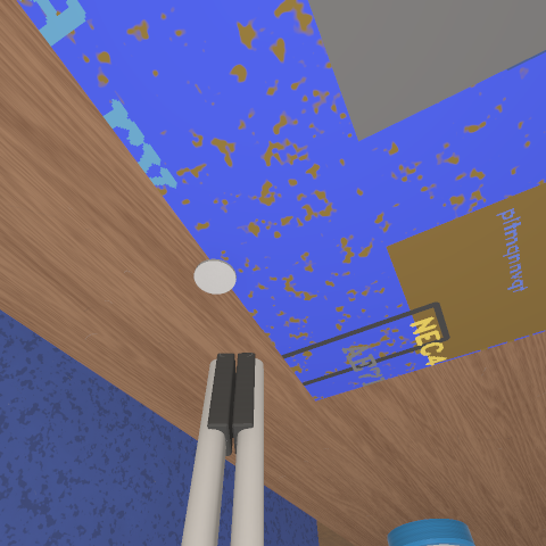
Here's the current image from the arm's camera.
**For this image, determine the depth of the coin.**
18.6 cm

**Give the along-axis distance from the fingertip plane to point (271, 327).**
7.5 cm

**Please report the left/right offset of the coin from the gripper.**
left by 1.6 cm

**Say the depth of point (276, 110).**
14.0 cm

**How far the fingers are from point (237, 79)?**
10.4 cm

